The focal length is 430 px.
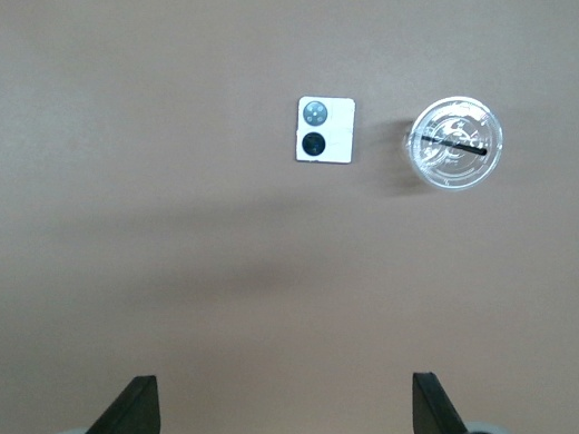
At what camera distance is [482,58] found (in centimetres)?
55.1

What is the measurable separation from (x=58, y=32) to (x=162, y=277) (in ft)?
1.180

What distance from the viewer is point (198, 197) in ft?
2.023

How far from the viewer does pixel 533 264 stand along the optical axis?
59.5cm

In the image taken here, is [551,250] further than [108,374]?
No

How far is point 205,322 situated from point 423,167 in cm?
39.4

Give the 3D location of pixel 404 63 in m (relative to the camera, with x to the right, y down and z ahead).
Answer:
(0.152, -0.202, 0.562)

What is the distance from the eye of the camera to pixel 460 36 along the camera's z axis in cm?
54.9

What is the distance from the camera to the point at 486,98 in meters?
0.560

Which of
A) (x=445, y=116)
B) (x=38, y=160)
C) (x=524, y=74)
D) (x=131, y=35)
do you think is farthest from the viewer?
(x=38, y=160)

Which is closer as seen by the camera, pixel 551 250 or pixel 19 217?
pixel 551 250

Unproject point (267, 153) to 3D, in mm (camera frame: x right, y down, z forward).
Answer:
(-29, -88, 598)

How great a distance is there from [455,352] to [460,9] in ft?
1.572

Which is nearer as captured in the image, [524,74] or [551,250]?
[524,74]

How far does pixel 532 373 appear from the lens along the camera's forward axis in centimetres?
62.4

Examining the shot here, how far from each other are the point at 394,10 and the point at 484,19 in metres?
0.117

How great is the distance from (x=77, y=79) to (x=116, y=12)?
0.104 m

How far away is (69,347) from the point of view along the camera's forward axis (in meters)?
0.675

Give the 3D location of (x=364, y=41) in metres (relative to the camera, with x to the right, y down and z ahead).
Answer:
(0.099, -0.230, 0.561)

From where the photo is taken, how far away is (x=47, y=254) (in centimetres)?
64.9

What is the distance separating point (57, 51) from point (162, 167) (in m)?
0.204

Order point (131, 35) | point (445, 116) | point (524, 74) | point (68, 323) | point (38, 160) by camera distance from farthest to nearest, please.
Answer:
point (68, 323) > point (38, 160) > point (131, 35) > point (524, 74) > point (445, 116)

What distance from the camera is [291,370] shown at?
65.3 cm
